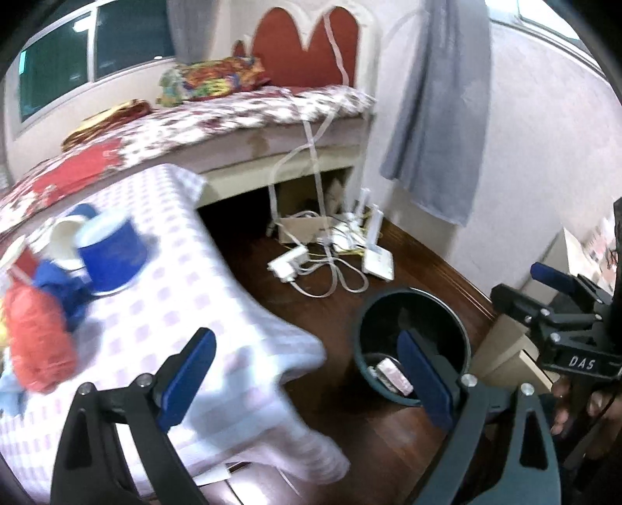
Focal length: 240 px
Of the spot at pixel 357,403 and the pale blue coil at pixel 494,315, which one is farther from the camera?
This photo doesn't show any pale blue coil.
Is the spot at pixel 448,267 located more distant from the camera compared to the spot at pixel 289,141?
yep
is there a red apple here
nope
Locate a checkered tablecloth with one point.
187,295
